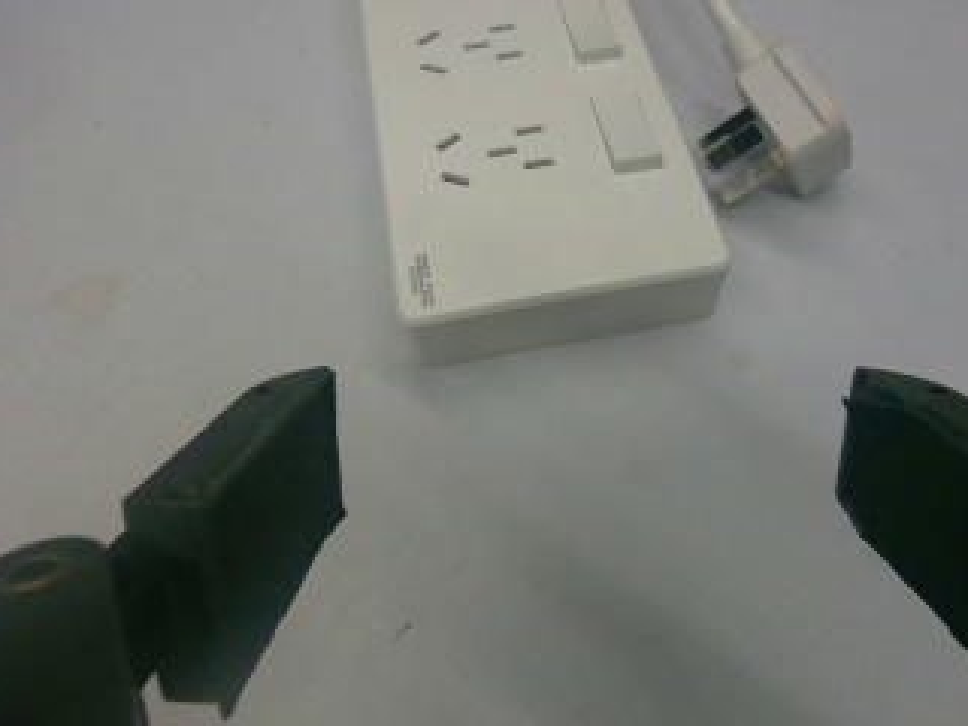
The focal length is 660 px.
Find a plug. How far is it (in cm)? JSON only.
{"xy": [781, 137], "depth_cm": 17.8}
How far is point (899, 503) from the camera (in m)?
0.085
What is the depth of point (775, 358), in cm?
18.1
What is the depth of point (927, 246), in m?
0.196
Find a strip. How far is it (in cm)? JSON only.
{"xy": [539, 183], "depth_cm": 17.8}
